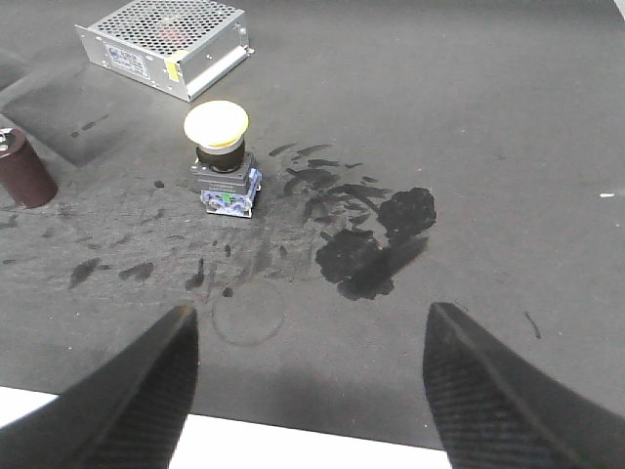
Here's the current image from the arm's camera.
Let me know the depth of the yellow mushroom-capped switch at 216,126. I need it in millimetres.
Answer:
293 millimetres.
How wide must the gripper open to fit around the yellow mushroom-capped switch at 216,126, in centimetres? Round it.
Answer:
4 centimetres.
